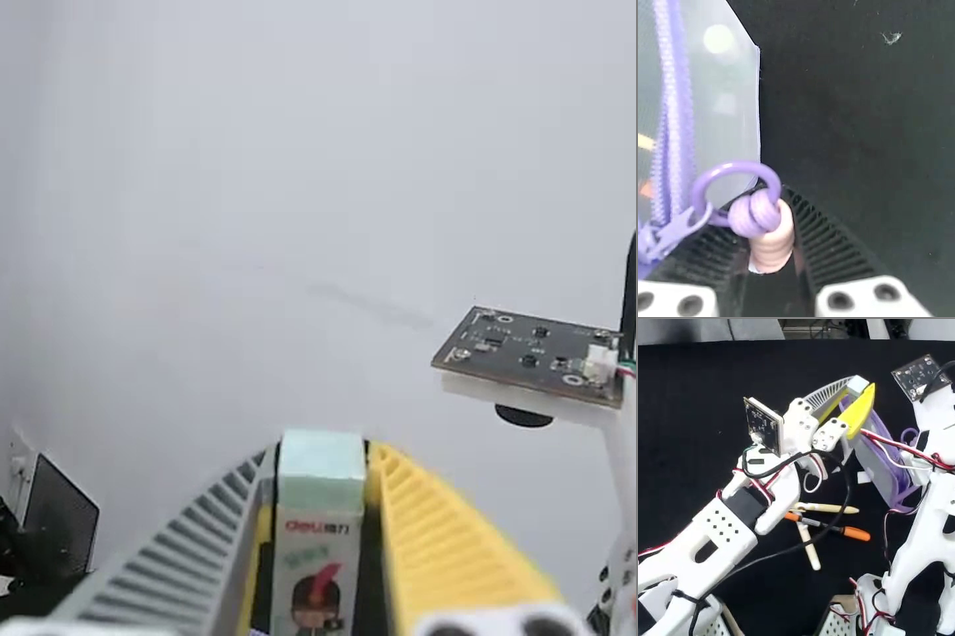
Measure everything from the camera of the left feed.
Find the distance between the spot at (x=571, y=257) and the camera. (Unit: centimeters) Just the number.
57.3
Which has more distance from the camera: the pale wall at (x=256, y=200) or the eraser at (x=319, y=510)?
pale wall
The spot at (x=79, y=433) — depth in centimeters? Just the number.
110.9
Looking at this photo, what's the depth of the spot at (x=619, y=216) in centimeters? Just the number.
54.5
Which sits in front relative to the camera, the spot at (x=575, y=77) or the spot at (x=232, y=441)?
spot at (x=575, y=77)
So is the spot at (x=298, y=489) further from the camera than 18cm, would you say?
No
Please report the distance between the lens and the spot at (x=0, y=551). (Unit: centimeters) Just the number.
111.4
